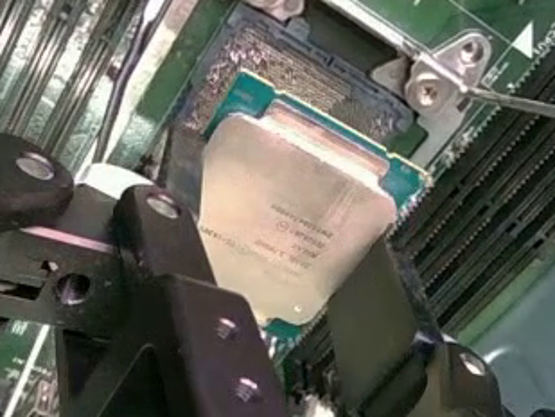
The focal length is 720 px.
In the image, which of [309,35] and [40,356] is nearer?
[309,35]

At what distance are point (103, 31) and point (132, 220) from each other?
74 millimetres

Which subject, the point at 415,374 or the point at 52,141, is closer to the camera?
the point at 415,374

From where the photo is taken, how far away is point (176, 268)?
97mm

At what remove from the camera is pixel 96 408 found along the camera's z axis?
9.2cm

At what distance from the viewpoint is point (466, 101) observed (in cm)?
17.7

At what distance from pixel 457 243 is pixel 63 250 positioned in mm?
129

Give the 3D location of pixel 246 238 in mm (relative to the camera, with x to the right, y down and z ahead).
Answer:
(-7, 6, 151)

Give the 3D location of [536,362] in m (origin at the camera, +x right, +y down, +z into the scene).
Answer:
(0.071, 0.043, 0.199)

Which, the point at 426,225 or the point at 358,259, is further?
the point at 426,225

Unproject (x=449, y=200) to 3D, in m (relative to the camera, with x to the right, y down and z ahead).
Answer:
(0.045, -0.002, 0.190)

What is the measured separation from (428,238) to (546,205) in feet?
0.104

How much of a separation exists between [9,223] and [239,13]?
8.7 cm

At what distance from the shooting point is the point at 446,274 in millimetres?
205

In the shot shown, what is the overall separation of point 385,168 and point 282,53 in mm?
40

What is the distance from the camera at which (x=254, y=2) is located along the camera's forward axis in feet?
0.521

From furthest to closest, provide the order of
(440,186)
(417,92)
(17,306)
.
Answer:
(440,186) → (417,92) → (17,306)

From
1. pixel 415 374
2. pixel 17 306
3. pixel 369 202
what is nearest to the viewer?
pixel 17 306

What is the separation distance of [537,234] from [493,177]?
0.92 inches

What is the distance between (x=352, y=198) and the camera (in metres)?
0.148

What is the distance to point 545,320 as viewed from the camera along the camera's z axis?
0.667ft

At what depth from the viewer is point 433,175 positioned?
19.0 centimetres

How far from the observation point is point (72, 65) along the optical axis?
6.53 inches
